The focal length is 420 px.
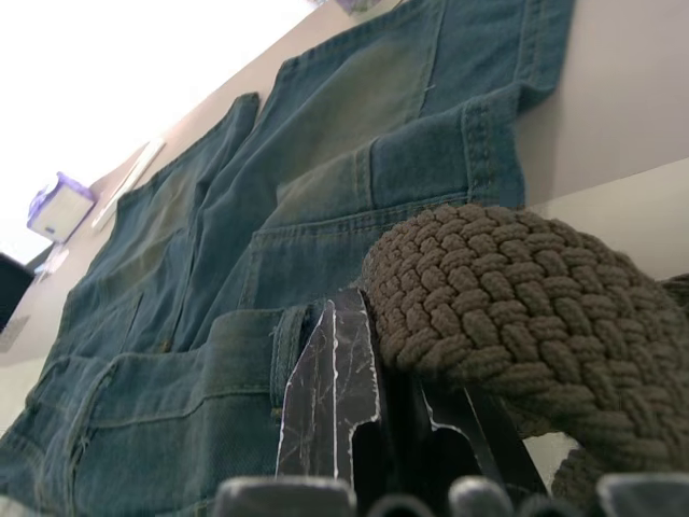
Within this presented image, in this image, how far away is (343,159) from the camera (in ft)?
0.811

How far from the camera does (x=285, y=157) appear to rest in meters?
0.321

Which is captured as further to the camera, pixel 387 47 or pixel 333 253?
pixel 387 47

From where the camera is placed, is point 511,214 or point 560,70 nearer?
point 511,214

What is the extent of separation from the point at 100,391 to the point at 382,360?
26.3cm

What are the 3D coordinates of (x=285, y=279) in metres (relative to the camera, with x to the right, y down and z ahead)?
(-0.033, 0.014, 0.238)

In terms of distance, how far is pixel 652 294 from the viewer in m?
0.061

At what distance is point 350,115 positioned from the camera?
0.298 m

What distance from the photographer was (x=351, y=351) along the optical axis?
6.5cm

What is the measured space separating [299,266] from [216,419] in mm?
88

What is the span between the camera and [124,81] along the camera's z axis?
830 millimetres

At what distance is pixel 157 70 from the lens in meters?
0.803

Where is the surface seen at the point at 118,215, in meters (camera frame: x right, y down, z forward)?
(-0.306, -0.052, 0.570)

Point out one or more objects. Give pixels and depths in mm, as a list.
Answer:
- braided belt (507, 291): 61 mm

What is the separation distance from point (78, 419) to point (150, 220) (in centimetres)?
27.3

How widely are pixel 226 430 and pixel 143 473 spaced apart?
7.0 cm

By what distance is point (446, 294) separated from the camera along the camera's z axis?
0.064 meters

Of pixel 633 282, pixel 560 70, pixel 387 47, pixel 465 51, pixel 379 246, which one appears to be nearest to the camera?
pixel 633 282
